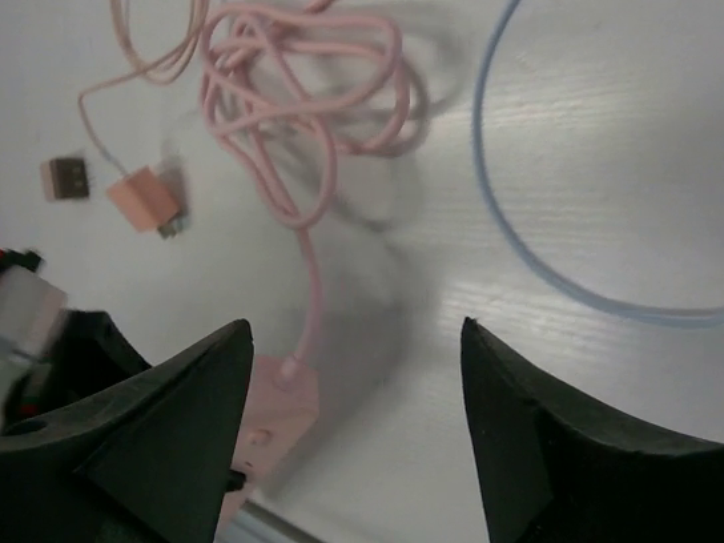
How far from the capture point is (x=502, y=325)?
0.848 feet

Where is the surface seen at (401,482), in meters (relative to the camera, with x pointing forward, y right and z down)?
(0.319, 0.024, 0.129)

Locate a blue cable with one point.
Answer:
(502,218)

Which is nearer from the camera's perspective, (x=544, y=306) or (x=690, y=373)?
(x=690, y=373)

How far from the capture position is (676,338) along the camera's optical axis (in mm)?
209

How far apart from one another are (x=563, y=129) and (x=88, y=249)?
0.495 metres

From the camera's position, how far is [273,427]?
0.283m

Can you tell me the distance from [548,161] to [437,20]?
9.0 cm

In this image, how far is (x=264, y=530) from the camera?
1.392ft

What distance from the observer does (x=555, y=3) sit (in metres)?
0.217

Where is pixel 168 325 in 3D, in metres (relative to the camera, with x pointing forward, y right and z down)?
(0.468, -0.172, 0.048)

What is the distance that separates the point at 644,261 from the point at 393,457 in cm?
18.7

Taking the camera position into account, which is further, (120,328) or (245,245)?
(120,328)

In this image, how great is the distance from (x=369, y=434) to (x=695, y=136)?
23.9cm

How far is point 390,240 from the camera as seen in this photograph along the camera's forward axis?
29.4 cm

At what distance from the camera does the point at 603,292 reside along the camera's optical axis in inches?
8.84

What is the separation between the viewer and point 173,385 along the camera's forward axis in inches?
3.78

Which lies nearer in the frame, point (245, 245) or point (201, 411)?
point (201, 411)
